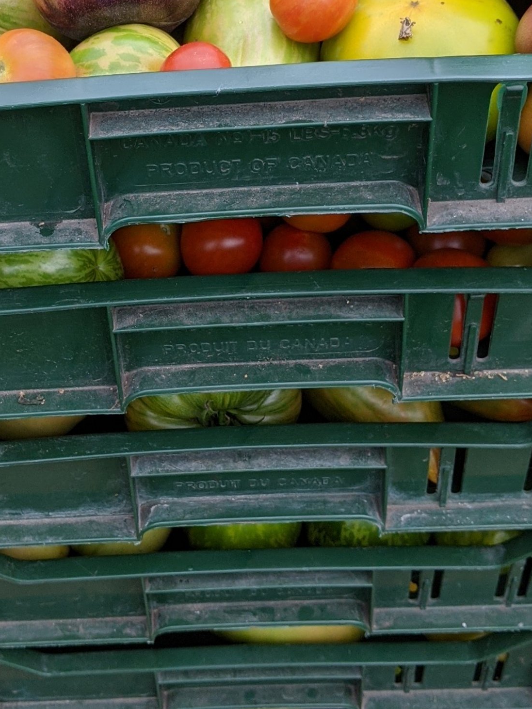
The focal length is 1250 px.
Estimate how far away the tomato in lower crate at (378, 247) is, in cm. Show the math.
Edge pixels: (332, 256), (414, 254)
Real size ≈ 3.2 cm
Apparent size = √((414 − 332)² + (256 − 254)²) = 82 px
Distance = focal length × real size ÷ apparent size = 1250 × 3.2 ÷ 82 = 48.8 cm
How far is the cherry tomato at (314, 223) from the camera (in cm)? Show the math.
Edge pixels: (286, 221), (350, 219)
Real size ≈ 2.5 cm
Apparent size = √((350 − 286)² + (221 − 219)²) = 64 px
Distance = focal length × real size ÷ apparent size = 1250 × 2.5 ÷ 64 = 48.8 cm
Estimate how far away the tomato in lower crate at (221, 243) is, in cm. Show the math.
Edge pixels: (180, 245), (262, 245)
Real size ≈ 3.2 cm
Apparent size = 262 − 180 = 82 px
Distance = focal length × real size ÷ apparent size = 1250 × 3.2 ÷ 82 = 48.8 cm
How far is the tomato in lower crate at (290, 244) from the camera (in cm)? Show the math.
Edge pixels: (261, 249), (331, 248)
Real size ≈ 2.8 cm
Apparent size = √((331 − 261)² + (249 − 248)²) = 70 px
Distance = focal length × real size ÷ apparent size = 1250 × 2.8 ÷ 70 = 50.0 cm
